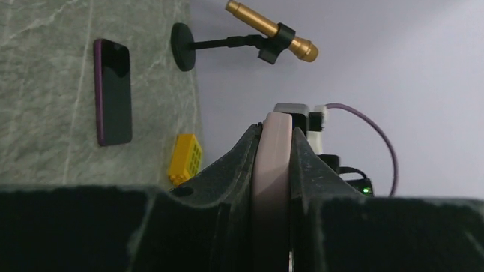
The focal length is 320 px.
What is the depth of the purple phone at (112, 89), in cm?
44.7
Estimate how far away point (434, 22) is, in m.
0.838
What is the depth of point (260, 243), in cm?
9.3
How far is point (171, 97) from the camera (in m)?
0.658
